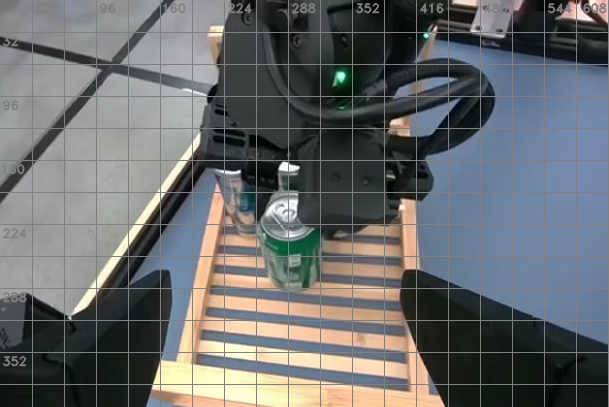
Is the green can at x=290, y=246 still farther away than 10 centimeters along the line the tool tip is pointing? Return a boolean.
True
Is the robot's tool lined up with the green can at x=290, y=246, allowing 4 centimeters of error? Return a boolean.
False
